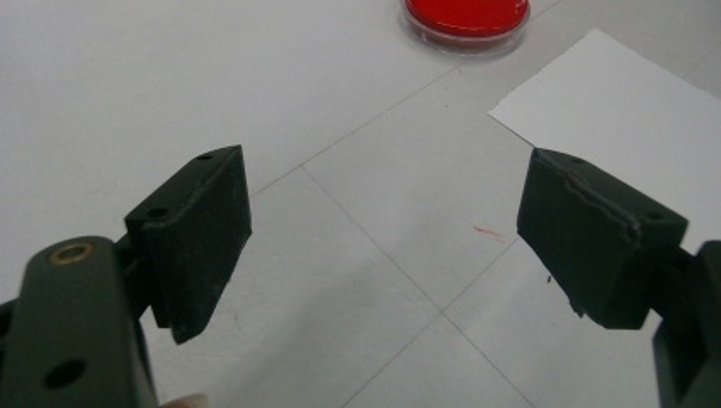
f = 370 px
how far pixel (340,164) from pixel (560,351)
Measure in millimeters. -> approx 118 millimeters
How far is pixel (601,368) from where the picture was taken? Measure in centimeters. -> Close to 13.0 centimeters.
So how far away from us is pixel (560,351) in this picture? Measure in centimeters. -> I'd say 13.3 centimeters.
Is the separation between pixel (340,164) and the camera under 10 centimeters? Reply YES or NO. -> NO
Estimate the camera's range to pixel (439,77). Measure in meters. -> 0.211 meters.
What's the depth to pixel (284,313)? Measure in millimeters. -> I'd estimate 140 millimeters.
